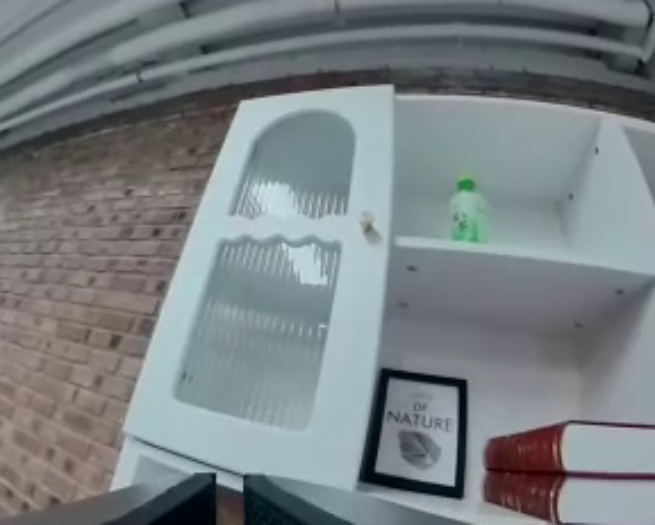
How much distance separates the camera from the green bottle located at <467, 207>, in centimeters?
58.3 centimeters
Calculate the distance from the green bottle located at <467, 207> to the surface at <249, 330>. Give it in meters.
0.411 meters
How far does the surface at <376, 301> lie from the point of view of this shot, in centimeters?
41.0 centimeters
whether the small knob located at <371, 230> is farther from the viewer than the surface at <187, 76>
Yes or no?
no
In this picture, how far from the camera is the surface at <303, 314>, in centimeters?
42.4 centimeters
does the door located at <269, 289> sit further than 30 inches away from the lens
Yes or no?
no
